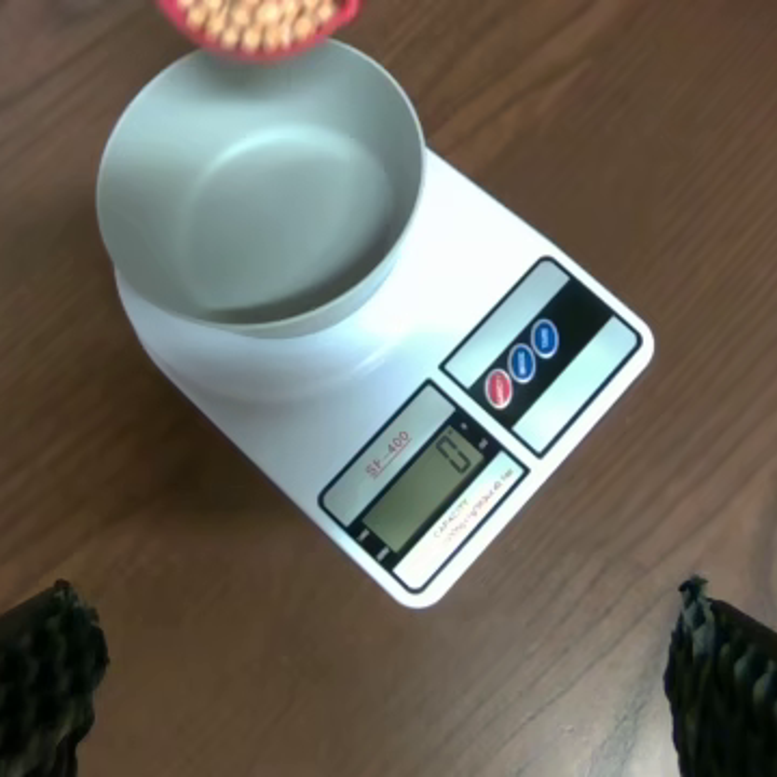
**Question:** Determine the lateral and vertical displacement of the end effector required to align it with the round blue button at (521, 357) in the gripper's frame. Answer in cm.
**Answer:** Shift 5.4 cm right and 4.4 cm down.

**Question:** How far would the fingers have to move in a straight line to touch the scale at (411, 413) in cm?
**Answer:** 19.2 cm from the fingertips.

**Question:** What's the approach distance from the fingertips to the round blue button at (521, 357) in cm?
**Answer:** About 19.5 cm along the axis.

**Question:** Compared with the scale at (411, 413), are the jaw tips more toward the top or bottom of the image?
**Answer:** The jaw tips are closer to the bottom edge than the scale at (411, 413).

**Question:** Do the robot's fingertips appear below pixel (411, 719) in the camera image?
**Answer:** No.

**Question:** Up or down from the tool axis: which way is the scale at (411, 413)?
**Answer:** Move the gripper down.

